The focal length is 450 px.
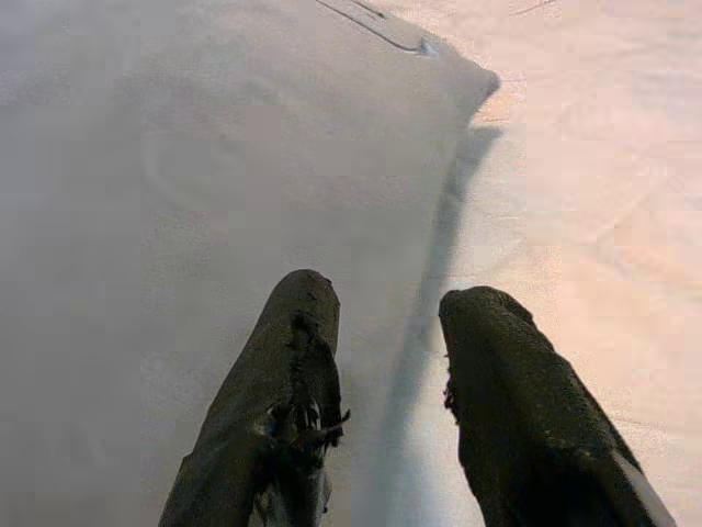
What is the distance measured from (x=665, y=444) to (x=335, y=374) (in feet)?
0.50

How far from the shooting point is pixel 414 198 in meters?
0.24

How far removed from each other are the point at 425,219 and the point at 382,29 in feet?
0.43

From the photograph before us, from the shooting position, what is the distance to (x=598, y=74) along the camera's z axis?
342 millimetres

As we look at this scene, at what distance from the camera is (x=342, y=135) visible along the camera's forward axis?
22.6cm

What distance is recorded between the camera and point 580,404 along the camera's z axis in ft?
0.21

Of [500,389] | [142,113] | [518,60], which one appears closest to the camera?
[500,389]

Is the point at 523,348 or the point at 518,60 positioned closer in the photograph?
the point at 523,348

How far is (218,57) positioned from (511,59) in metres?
0.28

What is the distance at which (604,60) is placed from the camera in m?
0.35

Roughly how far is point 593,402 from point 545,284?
0.17m

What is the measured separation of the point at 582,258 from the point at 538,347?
181 millimetres

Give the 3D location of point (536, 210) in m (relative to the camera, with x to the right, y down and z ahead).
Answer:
(0.106, -0.030, 0.258)

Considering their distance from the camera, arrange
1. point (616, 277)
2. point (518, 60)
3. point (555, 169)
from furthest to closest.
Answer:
1. point (518, 60)
2. point (555, 169)
3. point (616, 277)

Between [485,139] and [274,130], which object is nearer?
[274,130]

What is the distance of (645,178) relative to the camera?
10.13 inches

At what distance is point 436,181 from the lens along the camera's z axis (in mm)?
259

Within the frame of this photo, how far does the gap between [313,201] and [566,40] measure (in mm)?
327

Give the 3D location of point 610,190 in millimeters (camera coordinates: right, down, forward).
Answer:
(148, -42, 258)

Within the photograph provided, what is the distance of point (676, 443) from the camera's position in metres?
0.17

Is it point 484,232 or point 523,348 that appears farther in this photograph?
point 484,232

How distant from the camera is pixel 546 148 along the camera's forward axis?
293mm

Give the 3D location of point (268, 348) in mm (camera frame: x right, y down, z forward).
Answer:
(-14, 14, 71)
